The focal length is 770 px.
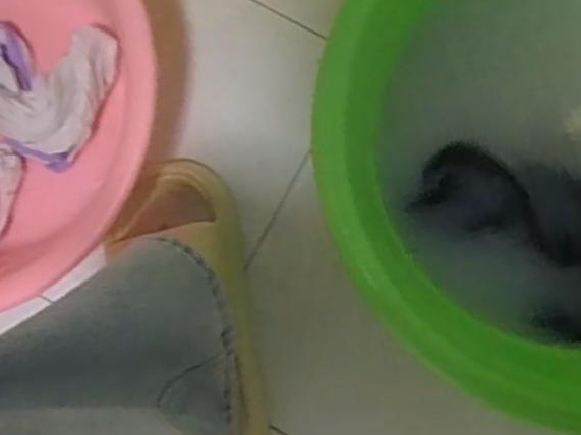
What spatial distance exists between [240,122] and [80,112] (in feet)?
0.438

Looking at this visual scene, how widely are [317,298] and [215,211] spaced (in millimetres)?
117

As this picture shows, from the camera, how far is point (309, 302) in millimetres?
640

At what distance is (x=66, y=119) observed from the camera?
58.6 centimetres

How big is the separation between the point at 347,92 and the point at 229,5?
7.70 inches

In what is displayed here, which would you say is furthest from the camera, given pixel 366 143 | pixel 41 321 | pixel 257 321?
pixel 257 321

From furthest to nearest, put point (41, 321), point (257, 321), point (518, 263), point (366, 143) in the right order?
point (257, 321)
point (518, 263)
point (366, 143)
point (41, 321)

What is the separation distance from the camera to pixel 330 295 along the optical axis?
64.5 centimetres

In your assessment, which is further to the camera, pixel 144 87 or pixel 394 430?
pixel 394 430

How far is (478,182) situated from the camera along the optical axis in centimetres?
57.4

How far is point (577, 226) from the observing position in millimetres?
565

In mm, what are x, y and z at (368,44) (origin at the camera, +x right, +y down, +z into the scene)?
(51, -114, 509)

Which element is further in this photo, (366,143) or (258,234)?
(258,234)

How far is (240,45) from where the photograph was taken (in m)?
0.645

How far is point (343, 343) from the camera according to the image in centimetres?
64.2

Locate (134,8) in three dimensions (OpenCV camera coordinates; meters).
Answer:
(-0.105, -0.141, 0.512)

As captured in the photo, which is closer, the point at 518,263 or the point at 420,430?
the point at 518,263

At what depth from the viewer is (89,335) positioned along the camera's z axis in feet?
1.163

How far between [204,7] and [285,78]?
90 millimetres

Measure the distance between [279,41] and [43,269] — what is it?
27.2 centimetres

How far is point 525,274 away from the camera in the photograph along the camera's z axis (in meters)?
0.564

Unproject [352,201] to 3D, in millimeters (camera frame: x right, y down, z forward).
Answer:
(40, -10, 495)

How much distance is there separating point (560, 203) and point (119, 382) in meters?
0.351
